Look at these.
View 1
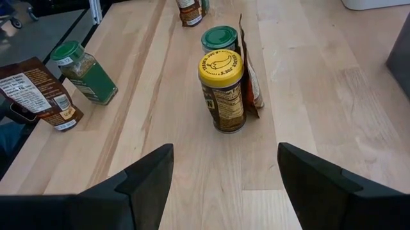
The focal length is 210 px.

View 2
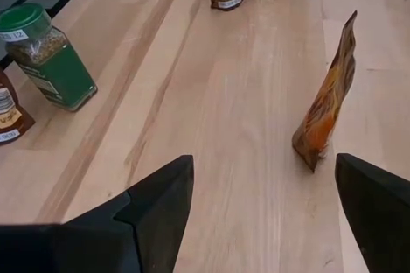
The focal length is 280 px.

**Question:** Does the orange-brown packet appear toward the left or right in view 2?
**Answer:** right

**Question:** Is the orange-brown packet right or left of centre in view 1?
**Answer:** left

